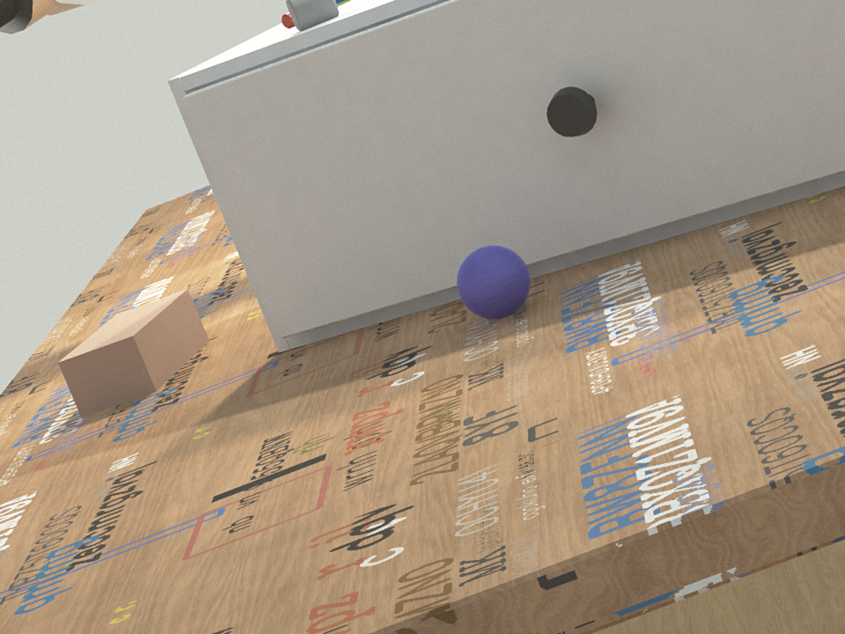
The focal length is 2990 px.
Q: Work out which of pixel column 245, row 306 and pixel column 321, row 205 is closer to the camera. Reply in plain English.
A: The nearer one is pixel column 321, row 205.
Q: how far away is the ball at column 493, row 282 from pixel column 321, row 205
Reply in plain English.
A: That's roughly 0.18 m.
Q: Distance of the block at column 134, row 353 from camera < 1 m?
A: no
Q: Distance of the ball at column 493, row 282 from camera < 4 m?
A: yes
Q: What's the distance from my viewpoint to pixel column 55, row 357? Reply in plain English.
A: The camera is 2.17 m from pixel column 55, row 357.
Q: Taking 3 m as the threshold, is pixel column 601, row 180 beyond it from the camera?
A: no
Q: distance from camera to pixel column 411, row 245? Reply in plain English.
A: Pixel column 411, row 245 sits about 1.72 m away.
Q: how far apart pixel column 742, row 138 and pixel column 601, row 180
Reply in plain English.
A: It's about 0.09 m.
